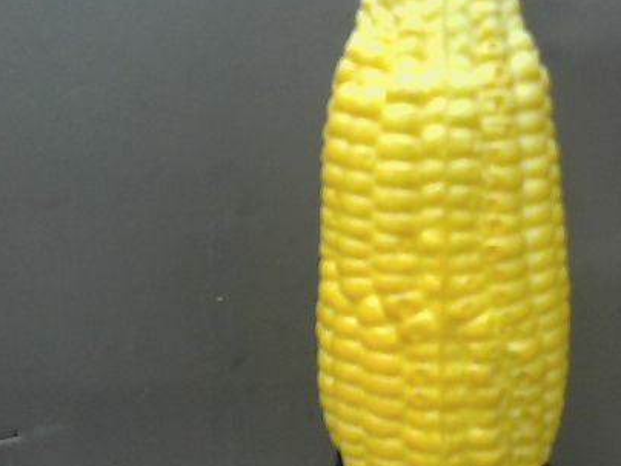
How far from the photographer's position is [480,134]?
0.339 ft

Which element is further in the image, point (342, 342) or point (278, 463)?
point (278, 463)

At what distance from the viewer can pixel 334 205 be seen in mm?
120

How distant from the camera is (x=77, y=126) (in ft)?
0.597

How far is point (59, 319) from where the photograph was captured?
20.1cm

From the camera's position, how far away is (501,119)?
10.3cm

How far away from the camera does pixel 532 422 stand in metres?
0.120

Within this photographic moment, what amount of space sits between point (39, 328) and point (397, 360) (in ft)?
0.404

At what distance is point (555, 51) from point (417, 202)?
7.1 centimetres

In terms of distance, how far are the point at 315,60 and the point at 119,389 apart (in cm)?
10.7

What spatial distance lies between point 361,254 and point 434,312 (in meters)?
0.015

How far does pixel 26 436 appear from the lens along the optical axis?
216mm

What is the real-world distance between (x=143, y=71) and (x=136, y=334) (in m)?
0.070

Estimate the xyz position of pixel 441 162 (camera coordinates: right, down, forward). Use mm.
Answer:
(20, -11, 105)

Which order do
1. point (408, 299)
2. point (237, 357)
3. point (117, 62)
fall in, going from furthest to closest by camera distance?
point (237, 357) > point (117, 62) > point (408, 299)

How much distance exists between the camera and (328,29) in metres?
0.163

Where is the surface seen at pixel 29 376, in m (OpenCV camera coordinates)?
(-0.078, 0.040, 0.209)

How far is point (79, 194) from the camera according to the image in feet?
0.616

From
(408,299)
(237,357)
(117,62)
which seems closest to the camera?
(408,299)

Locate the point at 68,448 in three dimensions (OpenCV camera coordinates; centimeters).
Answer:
(-7.0, 6.2, 21.5)

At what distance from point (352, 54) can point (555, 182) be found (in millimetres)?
39

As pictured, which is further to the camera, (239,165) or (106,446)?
(106,446)

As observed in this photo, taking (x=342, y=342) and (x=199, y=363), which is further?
(x=199, y=363)
